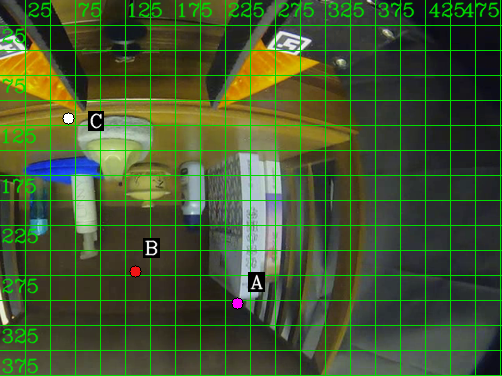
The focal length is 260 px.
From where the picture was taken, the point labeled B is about 0.483 m away.
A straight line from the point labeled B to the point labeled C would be 0.427 m long.
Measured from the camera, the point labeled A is 0.577 m away.
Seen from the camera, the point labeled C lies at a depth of 0.179 m.
